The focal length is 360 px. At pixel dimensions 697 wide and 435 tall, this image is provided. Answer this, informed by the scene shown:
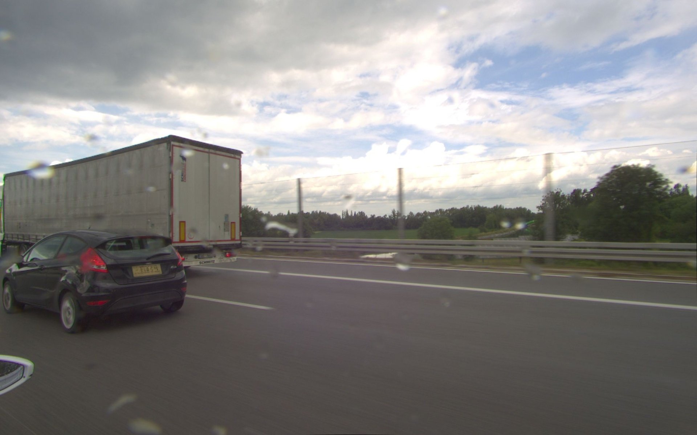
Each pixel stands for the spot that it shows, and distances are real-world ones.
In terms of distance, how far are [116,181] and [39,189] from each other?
6.46 meters

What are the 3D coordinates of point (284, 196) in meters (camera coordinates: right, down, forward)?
(-3.63, -1.48, 20.10)

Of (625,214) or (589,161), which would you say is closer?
(589,161)

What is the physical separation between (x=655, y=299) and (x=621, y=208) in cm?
5515

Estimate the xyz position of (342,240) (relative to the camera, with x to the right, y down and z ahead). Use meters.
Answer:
(-0.32, 0.73, 16.71)

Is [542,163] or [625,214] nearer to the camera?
[542,163]

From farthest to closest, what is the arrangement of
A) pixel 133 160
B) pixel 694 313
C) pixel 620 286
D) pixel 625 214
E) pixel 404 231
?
pixel 625 214 → pixel 404 231 → pixel 133 160 → pixel 620 286 → pixel 694 313

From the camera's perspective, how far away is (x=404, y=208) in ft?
53.4

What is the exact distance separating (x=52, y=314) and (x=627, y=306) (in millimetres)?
10053

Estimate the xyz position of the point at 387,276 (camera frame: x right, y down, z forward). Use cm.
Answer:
(116, 153, 1073)

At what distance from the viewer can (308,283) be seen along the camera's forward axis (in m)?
9.70

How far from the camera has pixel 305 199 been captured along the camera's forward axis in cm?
1906

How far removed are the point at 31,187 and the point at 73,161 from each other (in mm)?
4406

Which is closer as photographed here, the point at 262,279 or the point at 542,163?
the point at 262,279

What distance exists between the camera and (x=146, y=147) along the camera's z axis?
35.0ft

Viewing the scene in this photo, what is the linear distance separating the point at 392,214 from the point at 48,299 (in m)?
13.1

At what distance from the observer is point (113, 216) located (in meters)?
11.8

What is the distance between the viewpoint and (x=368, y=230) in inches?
684

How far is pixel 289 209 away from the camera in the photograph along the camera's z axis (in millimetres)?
20005

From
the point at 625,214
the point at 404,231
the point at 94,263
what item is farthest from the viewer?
the point at 625,214

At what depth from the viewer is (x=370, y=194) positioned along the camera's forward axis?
1719 cm

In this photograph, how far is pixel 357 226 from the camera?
17654mm

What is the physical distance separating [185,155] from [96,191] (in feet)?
17.7
